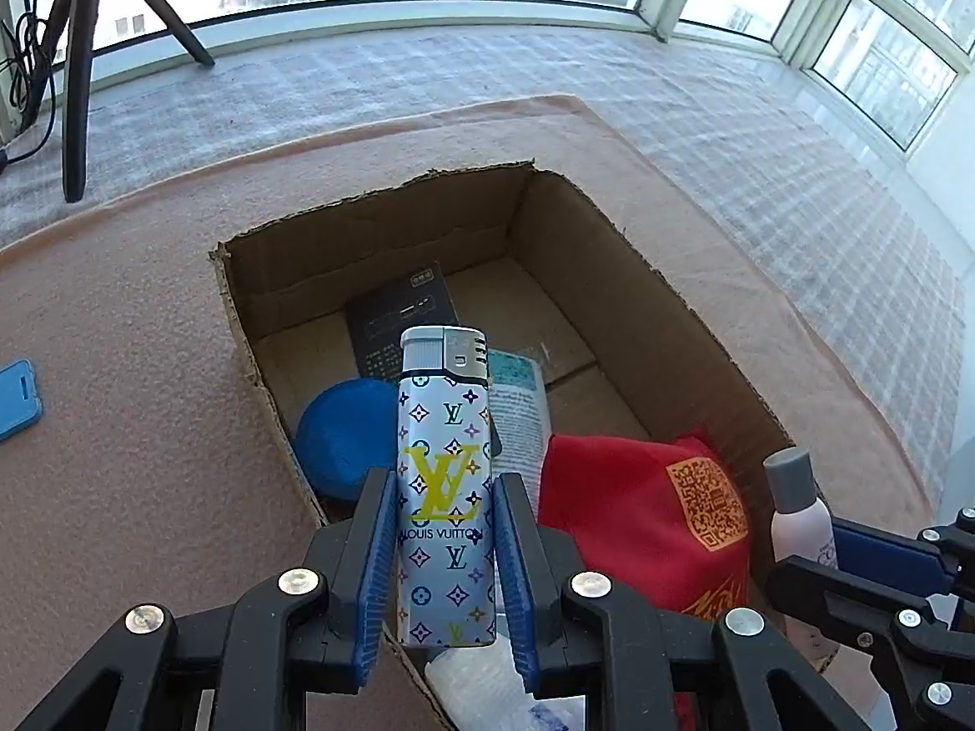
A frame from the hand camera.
Q1. Pushing the patterned lighter in a straight line until it touches the small white bottle @ (800, 528): which way does the patterned lighter travel in the camera's view, left or right?
A1. right

Q2. If I want a cropped picture showing the patterned lighter without the small white bottle @ (800, 528), should I cut from the left or right side?
A2. right

